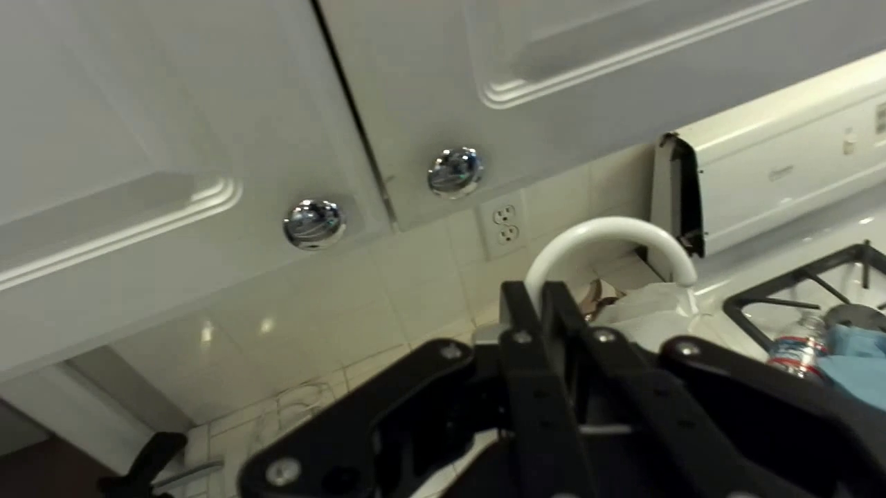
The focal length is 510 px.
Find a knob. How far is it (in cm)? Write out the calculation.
Location: (455, 173)
Edge pixels: (427, 173), (482, 173)
Size in the image = 482 - 427 = 55 px
Physical size ≈ 3.0 cm
Depth = focal length · physical size / size in the image = 510 · 3.0 / 55 = 27.8 cm
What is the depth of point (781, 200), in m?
0.702
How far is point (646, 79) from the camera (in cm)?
28.6
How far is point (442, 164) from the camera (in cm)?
26.1
